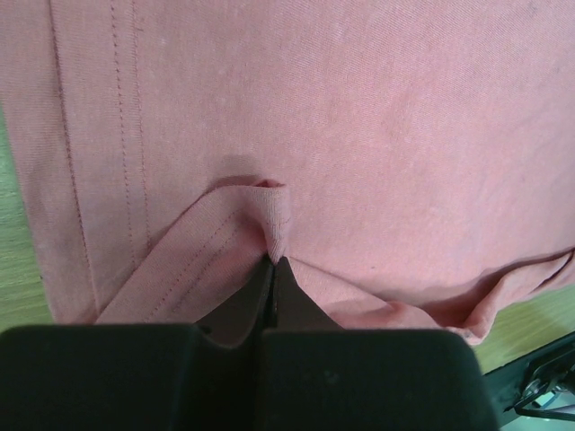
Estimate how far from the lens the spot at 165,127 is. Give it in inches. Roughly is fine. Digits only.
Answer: 5
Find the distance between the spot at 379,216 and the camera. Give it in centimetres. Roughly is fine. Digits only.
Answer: 18
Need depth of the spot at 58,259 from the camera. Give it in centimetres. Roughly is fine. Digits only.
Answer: 12
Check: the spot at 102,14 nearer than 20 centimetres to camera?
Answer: Yep.
